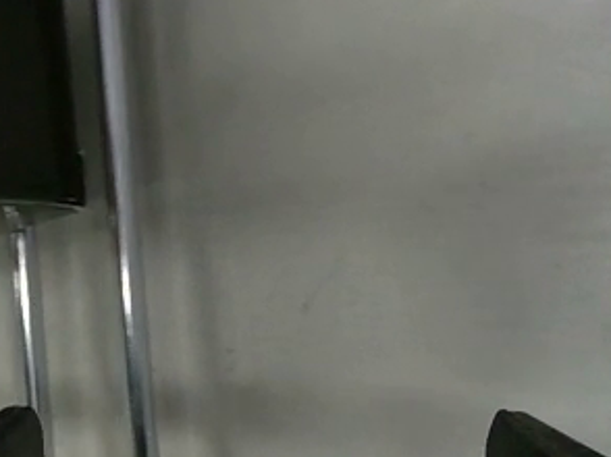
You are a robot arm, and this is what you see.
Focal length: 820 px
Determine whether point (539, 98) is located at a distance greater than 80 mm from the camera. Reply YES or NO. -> YES
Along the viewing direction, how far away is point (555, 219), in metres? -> ~0.191 m
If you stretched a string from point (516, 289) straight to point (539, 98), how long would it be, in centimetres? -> ~4.4 cm
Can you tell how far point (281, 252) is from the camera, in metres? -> ~0.242 m
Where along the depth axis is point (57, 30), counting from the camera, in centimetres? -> ~26.1 cm
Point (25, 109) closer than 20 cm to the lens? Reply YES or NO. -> NO
